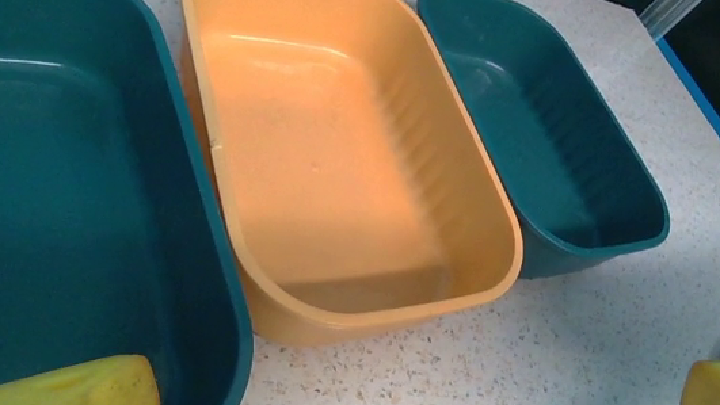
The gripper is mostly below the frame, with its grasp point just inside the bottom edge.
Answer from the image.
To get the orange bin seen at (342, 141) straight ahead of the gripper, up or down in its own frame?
Down.

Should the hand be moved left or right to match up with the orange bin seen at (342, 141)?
Left.

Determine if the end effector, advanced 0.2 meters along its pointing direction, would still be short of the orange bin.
Yes.

